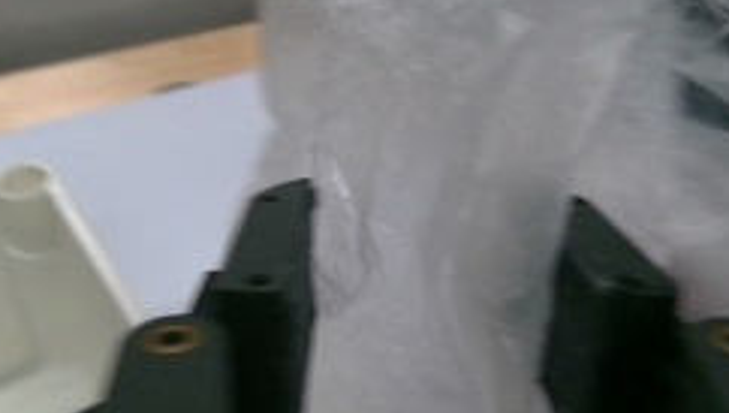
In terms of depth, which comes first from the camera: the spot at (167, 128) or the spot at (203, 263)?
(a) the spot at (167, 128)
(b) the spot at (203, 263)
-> b
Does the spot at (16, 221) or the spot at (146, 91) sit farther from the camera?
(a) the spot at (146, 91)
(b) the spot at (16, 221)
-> a
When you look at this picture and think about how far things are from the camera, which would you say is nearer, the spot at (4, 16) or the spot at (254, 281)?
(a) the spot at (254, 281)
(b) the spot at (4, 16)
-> a
